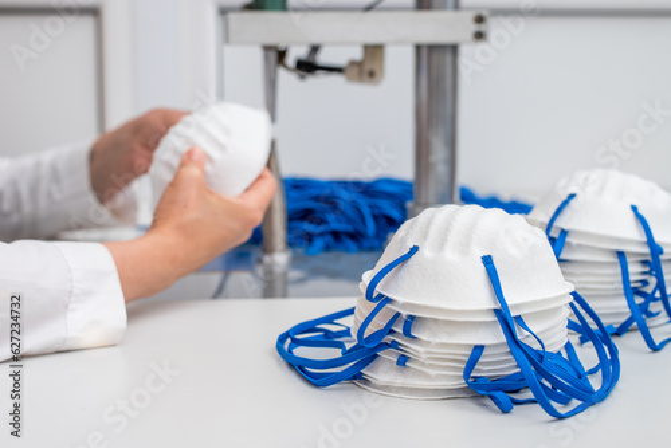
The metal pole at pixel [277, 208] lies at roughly 112.4 centimeters from the camera.
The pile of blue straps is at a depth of 130.2 centimeters.
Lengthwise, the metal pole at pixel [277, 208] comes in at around 26.1 centimeters.
